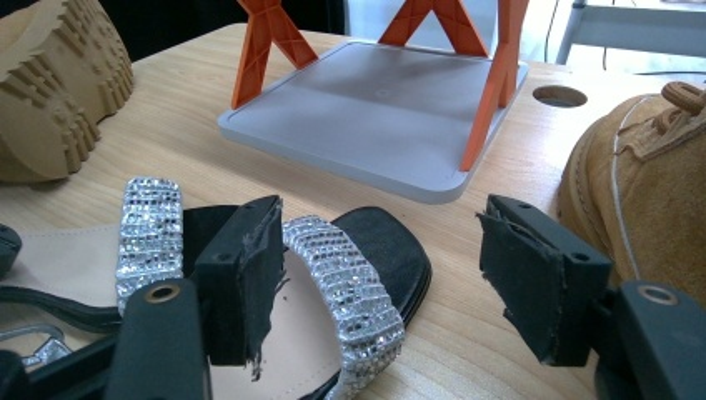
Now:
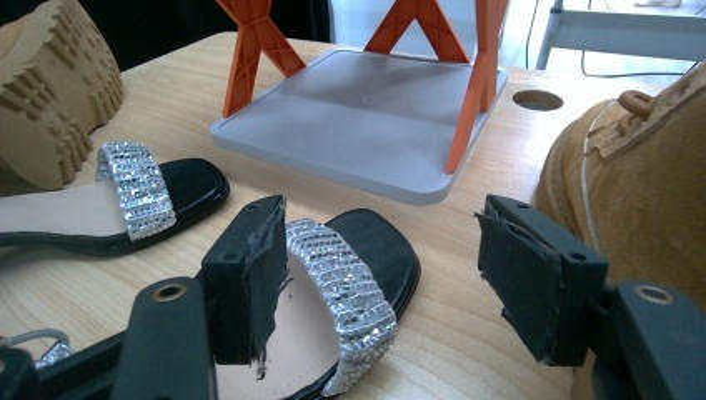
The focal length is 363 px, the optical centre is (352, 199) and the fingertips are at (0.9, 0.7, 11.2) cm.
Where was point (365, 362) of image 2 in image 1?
[369, 372]
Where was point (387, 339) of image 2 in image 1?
[393, 347]
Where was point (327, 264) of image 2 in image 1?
[331, 265]
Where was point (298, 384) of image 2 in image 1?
[298, 392]
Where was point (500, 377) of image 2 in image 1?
[514, 393]
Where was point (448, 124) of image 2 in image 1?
[465, 119]
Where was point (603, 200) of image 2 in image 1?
[640, 205]
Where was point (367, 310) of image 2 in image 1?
[372, 317]
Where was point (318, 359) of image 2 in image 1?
[320, 366]
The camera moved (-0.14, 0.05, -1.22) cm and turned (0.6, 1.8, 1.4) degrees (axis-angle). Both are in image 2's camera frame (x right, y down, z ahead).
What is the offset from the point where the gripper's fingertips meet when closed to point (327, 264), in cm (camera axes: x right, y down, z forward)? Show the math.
Same point in image 1: (331, 265)
Lens distortion: small
Corrected for the turn = (331, 265) rotated by (-0.6, -1.8, -1.4) degrees = (321, 270)
Shift in x = 321 − 327 = -6 px, too small to triangulate
Depth by eye ≈ 17.0 cm
Right of the camera = (x − centre x) × depth / focal length = (327 − 352) × 17.0 / 363 = -1.2 cm
Down from the camera = (y − centre y) × depth / focal length = (264 − 199) × 17.0 / 363 = 3.0 cm
From the fingertips = (right, down, depth) − fingertips = (-1.2, 3.0, 17.0) − (0.9, 0.7, 11.2) = (-2.1, 2.3, 5.8) cm
If I closed now, would that point be between the fingertips? no
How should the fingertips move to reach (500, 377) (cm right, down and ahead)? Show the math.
Same point in image 1: (514, 393)
Lens distortion: small
Corrected for the turn = (514, 393) rotated by (-0.6, -1.8, -1.4) degrees = (506, 391)
Shift in y = 391 − 377 = 14 px
Pixels from centre = 391 − 199 = 192 px
Depth = (focal length × move down − pixels from centre × move ahead) / shift = (363 × 0.05 − 192 × (-1.22)) / 14 = (18.15 − (-234.24)) / 14 = 252.39 / 14 = 18.0 cm
Right of the camera = (x − centre x) × depth / focal length = (500 − 352) × 18.0 / 363 = 7.3 cm
Down from the camera = (y − centre y) × depth / focal length = (377 − 199) × 18.0 / 363 = 8.8 cm
From the fingertips = (right, down, depth) − fingertips = (7.3, 8.8, 18.0) − (0.9, 0.7, 11.2) = (6.4, 8.1, 6.8) cm
If I closed now, would that point be between the fingertips? no
